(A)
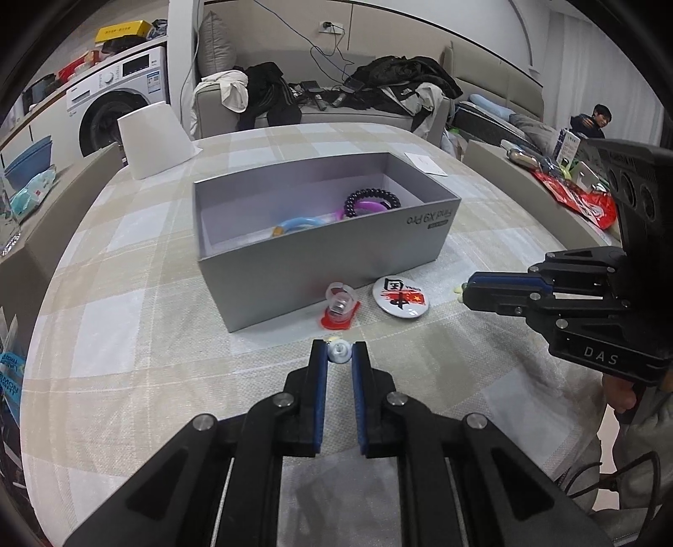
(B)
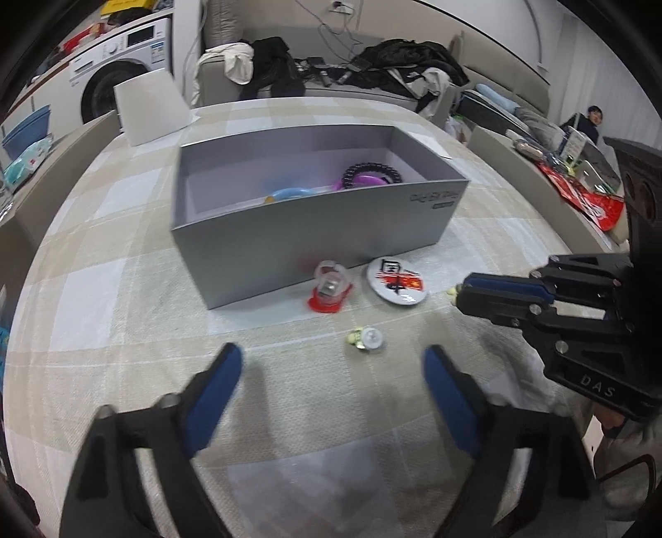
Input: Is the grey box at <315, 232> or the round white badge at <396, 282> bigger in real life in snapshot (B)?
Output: the grey box
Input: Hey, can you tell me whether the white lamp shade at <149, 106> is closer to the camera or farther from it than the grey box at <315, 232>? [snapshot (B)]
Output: farther
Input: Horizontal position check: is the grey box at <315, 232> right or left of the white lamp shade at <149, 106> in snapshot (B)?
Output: right
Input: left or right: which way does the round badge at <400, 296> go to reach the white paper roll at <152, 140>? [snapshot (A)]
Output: left
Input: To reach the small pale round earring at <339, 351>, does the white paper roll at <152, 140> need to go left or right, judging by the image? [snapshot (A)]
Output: right
